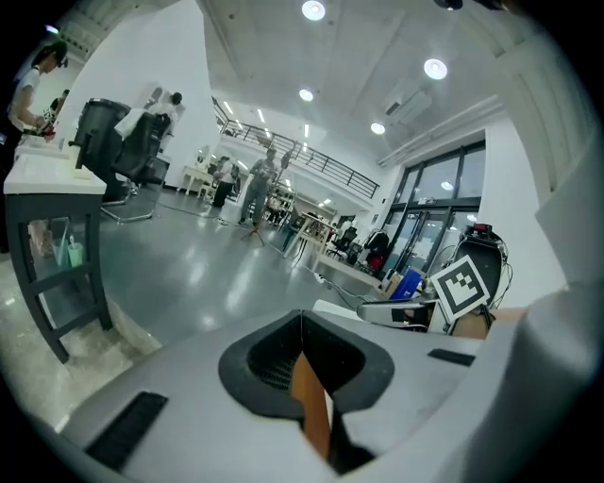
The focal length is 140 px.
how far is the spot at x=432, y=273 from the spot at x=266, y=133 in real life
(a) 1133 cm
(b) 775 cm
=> b
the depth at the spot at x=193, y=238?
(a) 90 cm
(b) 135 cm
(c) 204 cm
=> b
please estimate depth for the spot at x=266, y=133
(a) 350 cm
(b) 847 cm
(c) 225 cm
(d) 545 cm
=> d
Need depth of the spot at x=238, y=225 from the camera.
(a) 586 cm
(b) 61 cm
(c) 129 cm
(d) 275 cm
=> d
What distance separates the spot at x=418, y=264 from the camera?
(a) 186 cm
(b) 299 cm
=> b
